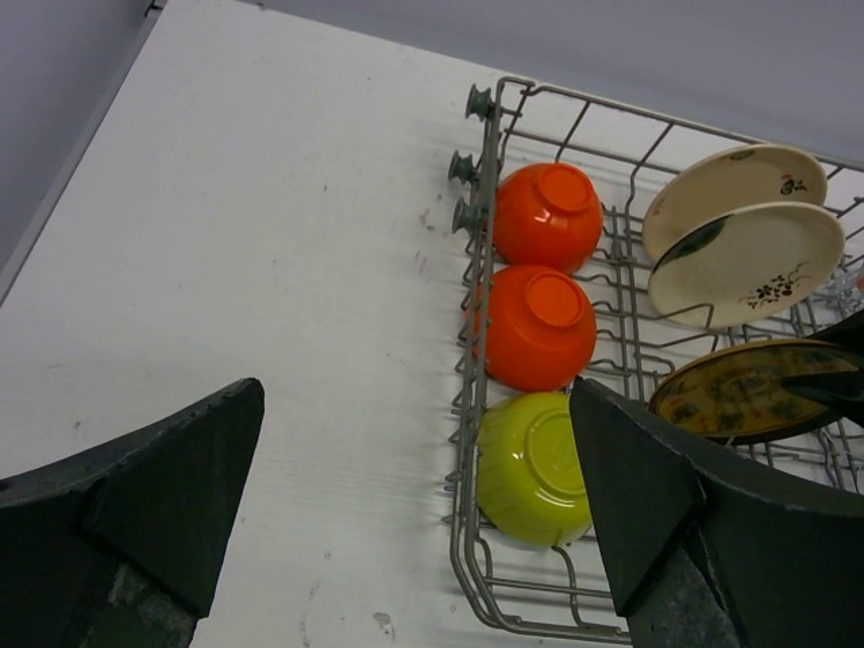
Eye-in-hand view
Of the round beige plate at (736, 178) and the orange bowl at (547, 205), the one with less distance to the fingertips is the orange bowl.
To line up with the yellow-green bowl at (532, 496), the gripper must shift right.
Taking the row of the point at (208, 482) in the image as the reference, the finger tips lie above it.
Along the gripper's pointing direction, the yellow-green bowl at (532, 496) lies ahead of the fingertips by 6.6 centimetres.
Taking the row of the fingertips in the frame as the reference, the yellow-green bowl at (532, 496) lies below it.
